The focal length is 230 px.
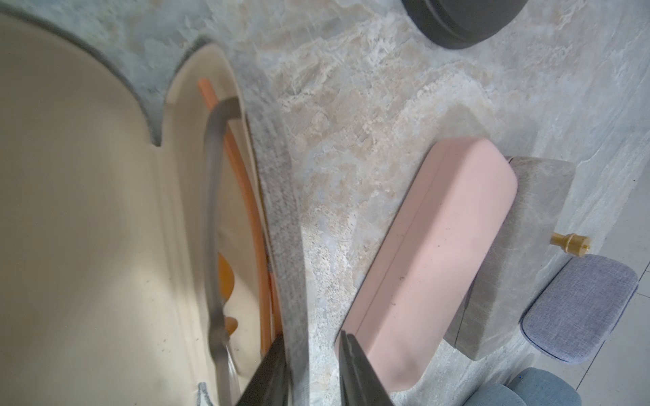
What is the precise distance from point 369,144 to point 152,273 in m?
0.118

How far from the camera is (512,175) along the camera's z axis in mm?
138

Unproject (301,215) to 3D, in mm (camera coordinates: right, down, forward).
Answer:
(-7, 1, 118)

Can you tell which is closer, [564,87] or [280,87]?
[280,87]

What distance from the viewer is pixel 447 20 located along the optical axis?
111mm

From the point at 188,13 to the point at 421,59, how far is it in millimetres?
113

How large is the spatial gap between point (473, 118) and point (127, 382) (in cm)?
23.8

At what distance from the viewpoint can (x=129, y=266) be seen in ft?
0.300

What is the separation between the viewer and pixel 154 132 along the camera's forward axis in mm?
85

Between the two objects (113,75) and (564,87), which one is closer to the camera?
(113,75)

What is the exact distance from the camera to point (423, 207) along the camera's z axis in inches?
5.27

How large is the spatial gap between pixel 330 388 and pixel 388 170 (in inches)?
5.86

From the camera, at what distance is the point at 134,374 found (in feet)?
0.335

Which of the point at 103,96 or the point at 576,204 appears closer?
the point at 103,96

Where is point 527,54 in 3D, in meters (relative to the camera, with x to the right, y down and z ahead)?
(0.150, -0.105, 0.159)

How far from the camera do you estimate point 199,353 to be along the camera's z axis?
0.111 m

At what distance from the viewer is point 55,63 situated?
69 mm
